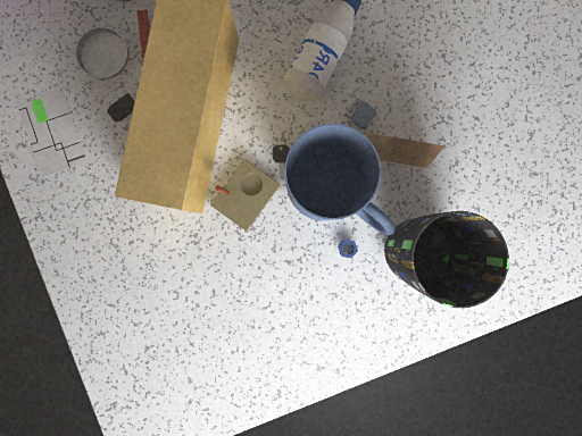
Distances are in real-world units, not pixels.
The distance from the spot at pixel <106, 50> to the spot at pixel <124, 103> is 6.6 cm.
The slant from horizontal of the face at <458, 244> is 87°.
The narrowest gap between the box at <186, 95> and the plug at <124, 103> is 2.6 cm.
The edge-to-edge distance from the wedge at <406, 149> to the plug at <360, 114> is 1.4 cm.
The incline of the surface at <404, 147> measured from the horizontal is 73°.
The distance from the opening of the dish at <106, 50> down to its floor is 0.8 cm.
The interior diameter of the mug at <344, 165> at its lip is 8.2 cm.
